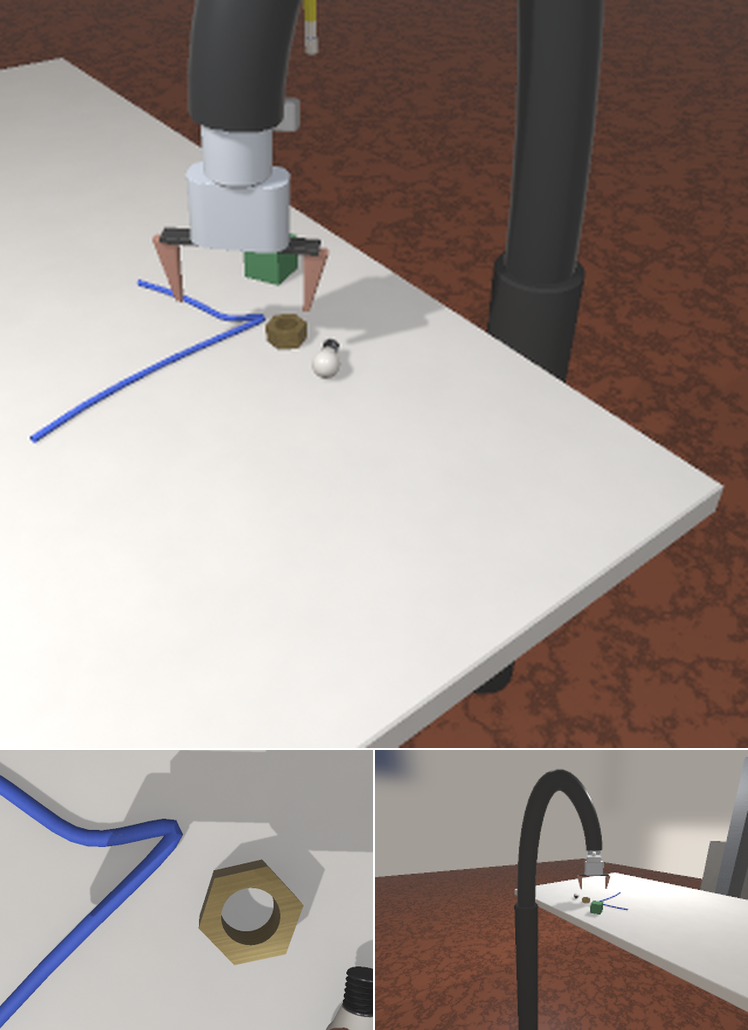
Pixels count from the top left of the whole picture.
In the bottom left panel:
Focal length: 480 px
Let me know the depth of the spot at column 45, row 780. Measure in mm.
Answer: 177
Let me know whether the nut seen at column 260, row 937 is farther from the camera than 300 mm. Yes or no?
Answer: no
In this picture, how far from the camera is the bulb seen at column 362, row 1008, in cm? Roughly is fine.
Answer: 17
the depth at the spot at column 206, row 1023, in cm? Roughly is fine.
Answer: 19
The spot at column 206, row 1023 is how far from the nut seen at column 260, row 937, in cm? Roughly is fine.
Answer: 5
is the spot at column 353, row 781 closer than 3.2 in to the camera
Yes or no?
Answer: no
